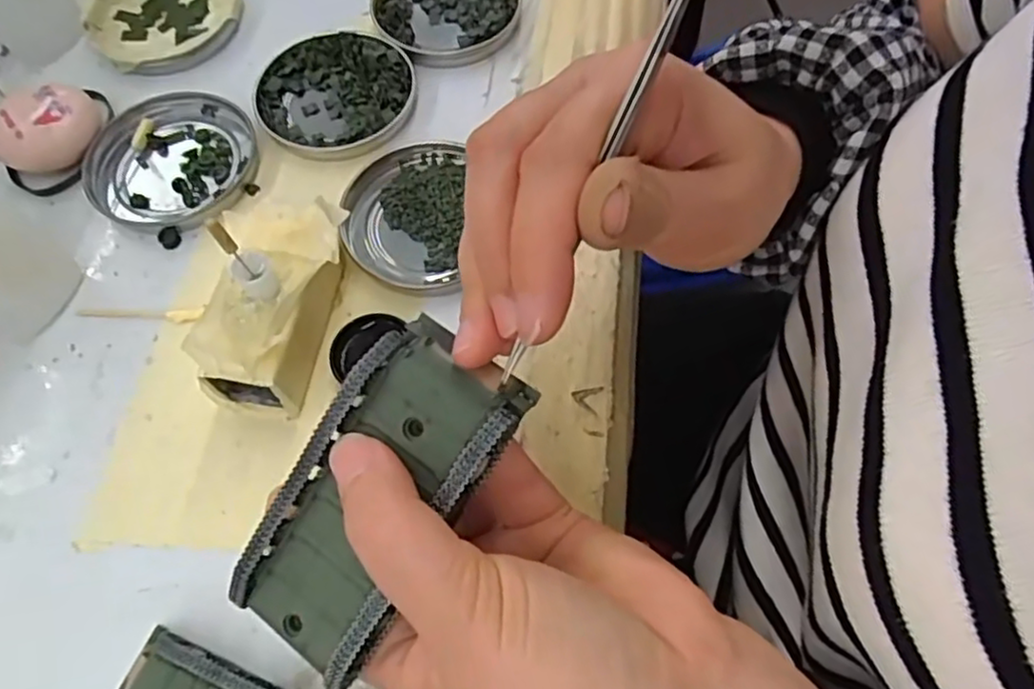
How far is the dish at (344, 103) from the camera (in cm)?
34.7
